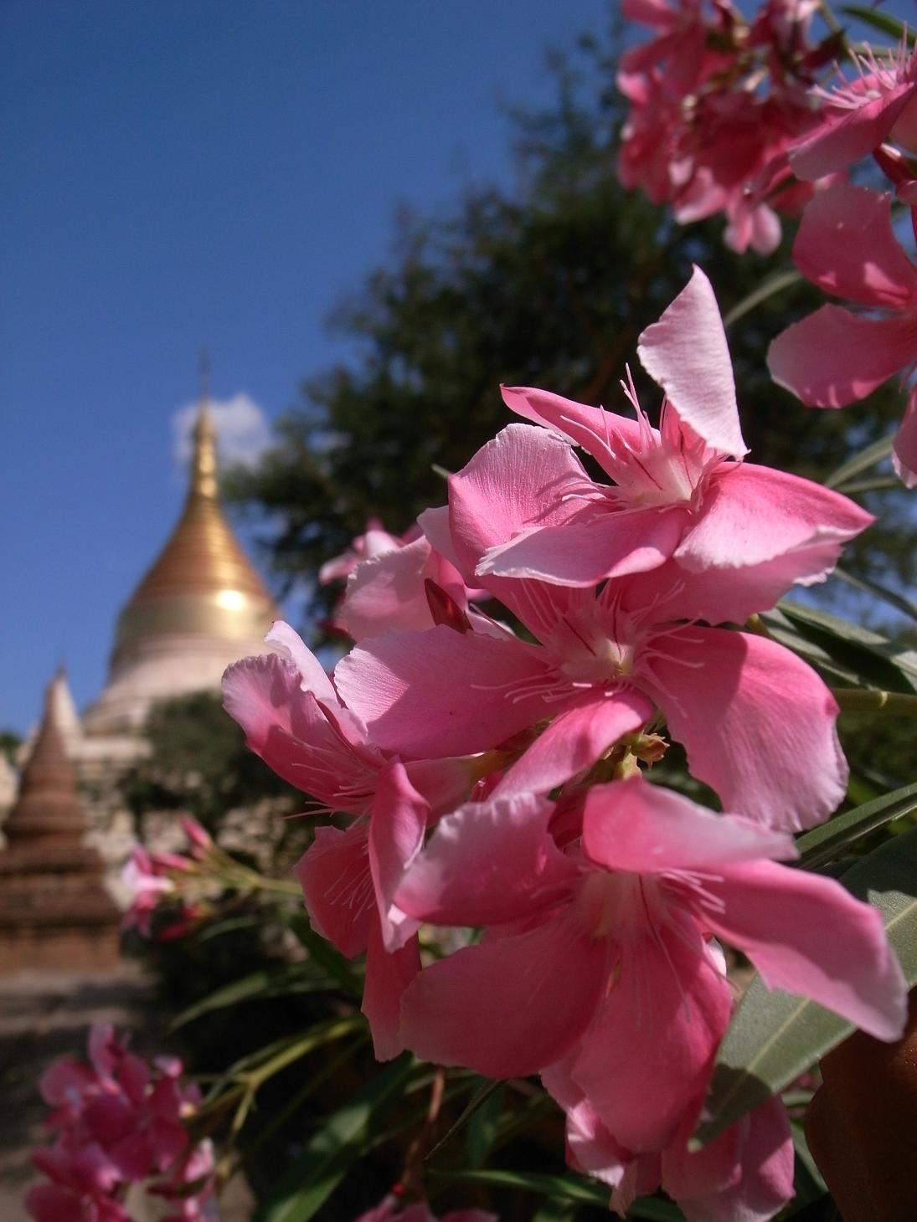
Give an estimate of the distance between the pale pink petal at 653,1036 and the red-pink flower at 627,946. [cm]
0.9 cm.

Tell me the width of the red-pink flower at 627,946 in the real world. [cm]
4.9 cm.

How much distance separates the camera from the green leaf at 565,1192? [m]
0.176 m.

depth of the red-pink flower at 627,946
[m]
0.143 m.

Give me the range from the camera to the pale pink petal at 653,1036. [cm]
14.2 cm.

